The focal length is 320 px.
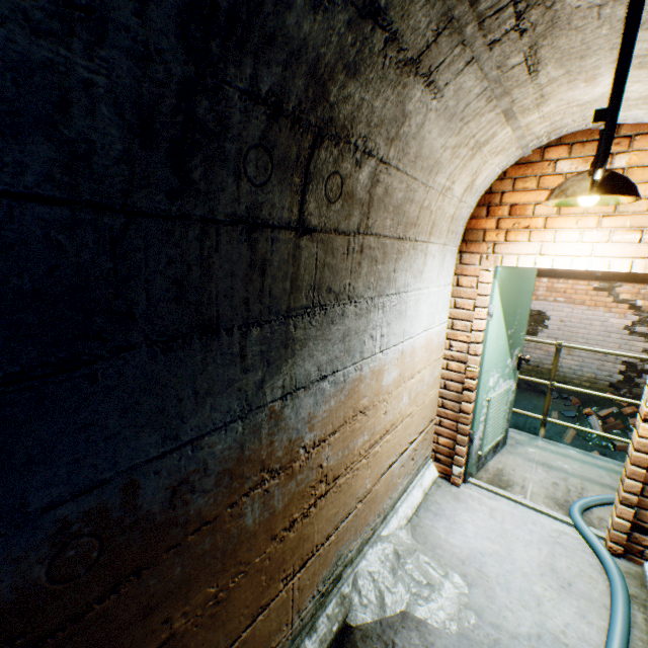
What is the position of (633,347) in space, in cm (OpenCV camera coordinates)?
(553, 43, 580)

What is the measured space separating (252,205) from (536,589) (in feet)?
9.78

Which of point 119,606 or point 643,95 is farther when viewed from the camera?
point 643,95

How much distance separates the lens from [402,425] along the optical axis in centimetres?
249

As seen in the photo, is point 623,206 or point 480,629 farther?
point 623,206

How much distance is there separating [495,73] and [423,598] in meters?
2.93

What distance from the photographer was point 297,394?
139 centimetres

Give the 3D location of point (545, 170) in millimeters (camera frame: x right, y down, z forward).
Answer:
(1632, -1132, 2391)

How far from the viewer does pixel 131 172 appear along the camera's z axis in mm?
728

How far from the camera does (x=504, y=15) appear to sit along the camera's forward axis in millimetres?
1124

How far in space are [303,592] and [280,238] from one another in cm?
180

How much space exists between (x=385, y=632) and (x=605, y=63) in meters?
3.20

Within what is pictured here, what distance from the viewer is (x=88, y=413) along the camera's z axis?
2.52 ft

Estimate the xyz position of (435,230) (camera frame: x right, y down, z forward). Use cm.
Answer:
(79, -66, 228)

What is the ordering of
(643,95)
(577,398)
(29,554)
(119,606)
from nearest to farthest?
(29,554), (119,606), (643,95), (577,398)

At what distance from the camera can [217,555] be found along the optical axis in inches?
46.0

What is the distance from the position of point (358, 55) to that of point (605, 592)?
135 inches

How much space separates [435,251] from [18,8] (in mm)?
2316

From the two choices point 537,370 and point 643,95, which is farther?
point 537,370

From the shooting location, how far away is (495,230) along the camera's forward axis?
264cm

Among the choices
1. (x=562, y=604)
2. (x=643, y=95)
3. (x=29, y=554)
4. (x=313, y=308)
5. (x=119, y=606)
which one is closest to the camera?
(x=29, y=554)

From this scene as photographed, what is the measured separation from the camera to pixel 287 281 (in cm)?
122

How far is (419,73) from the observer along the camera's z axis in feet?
3.98
